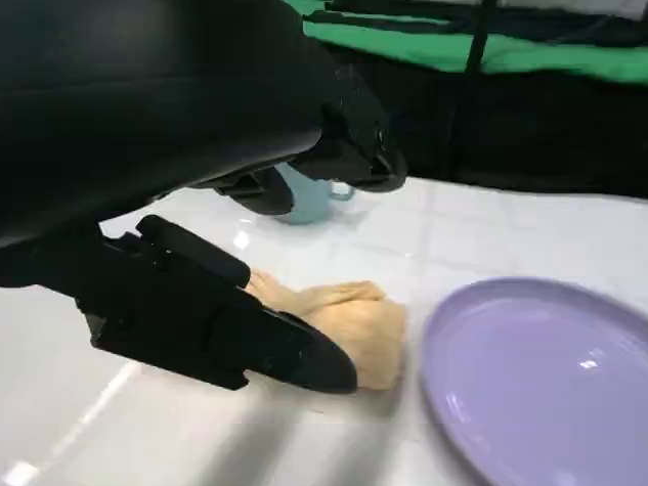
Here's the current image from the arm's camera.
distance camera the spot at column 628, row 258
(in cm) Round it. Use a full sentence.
The spot at column 628, row 258 appears at a camera distance of 40 cm.
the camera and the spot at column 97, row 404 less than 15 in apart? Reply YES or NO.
YES
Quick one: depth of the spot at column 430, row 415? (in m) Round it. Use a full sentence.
The distance from the camera to the spot at column 430, row 415 is 0.26 m.
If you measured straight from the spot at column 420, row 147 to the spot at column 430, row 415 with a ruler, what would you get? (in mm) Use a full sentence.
Between the spot at column 420, row 147 and the spot at column 430, row 415, the distance is 608 mm.
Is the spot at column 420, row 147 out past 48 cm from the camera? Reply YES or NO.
YES
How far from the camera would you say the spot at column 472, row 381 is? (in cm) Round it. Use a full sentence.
The distance from the camera to the spot at column 472, row 381 is 27 cm.
